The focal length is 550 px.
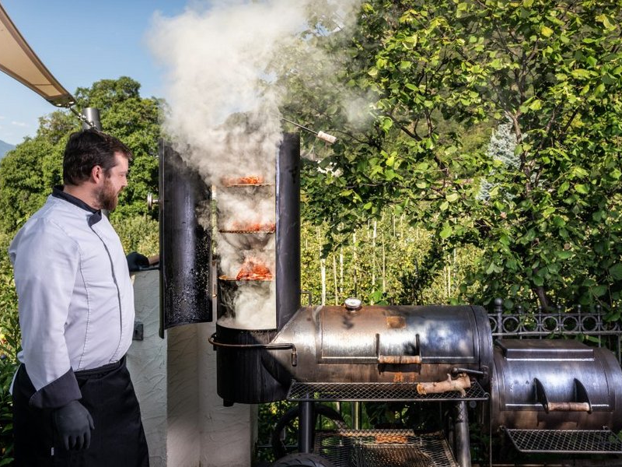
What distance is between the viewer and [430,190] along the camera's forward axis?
14.7 ft

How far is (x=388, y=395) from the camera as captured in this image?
322cm

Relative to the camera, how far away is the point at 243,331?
11.4ft

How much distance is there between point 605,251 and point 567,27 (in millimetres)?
1729

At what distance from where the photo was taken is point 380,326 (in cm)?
346

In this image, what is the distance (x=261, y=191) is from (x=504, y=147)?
18.2 meters

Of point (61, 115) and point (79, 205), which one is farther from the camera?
point (61, 115)

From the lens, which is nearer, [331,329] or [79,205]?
[79,205]

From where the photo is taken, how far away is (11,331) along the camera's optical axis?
4.32m

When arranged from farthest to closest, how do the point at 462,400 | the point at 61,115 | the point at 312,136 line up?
the point at 61,115
the point at 312,136
the point at 462,400

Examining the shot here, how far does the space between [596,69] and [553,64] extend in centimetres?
42

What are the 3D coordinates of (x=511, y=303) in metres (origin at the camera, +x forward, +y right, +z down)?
(4.28, 1.56, 0.55)

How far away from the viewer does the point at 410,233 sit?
27.8 ft

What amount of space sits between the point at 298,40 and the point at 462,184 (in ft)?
5.75

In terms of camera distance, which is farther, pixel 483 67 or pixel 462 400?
pixel 483 67

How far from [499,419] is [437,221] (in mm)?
1557

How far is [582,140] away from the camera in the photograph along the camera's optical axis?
4046 millimetres

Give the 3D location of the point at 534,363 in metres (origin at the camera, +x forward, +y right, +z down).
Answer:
(3.42, 1.39, 0.81)

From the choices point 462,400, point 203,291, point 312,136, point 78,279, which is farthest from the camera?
point 312,136

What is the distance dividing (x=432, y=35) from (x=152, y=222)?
75.7 feet

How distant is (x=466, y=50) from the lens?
4170 mm

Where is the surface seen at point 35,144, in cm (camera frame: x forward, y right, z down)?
(3609, -1790, -578)

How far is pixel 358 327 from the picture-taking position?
3461 millimetres
